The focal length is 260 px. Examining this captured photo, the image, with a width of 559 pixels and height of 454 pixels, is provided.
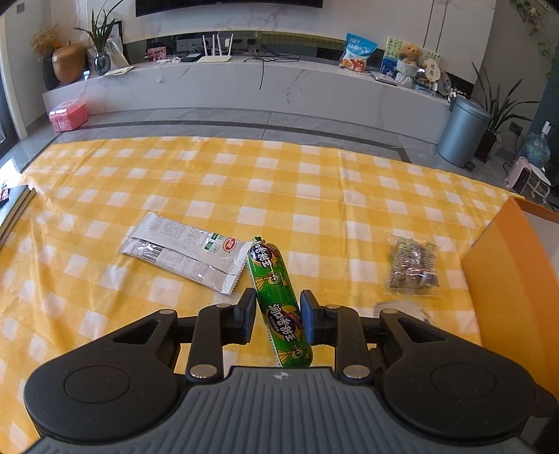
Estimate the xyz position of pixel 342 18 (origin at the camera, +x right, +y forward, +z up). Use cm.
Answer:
(36.4, 114.2, 127.7)

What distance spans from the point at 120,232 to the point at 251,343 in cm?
18.0

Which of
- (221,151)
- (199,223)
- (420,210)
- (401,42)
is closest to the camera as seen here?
(199,223)

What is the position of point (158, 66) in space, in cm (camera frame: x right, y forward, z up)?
(-75.6, 124.3, 102.2)

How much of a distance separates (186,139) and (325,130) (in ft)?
3.606

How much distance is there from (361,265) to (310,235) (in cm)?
5.9

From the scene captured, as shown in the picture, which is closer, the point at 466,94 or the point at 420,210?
the point at 420,210

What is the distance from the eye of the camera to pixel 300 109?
55.25 inches

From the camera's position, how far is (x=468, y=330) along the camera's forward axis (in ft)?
0.639

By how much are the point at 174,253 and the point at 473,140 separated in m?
1.635

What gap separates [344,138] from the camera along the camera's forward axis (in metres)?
1.291

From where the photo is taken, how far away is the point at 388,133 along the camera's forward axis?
4.651 ft

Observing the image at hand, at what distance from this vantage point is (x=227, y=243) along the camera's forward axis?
0.238 metres

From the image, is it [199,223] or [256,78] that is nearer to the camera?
[199,223]

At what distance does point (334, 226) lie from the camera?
274 mm

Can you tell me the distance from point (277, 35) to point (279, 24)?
0.254 feet

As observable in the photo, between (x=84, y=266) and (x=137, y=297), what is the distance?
0.078 m

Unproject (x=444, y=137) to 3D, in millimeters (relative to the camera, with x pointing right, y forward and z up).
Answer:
(986, 1286, 574)

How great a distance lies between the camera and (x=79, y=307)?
17.8 centimetres

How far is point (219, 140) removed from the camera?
0.379 m

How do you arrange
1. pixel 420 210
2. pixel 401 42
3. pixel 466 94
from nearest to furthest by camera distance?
pixel 420 210, pixel 401 42, pixel 466 94

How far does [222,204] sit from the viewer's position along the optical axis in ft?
0.922
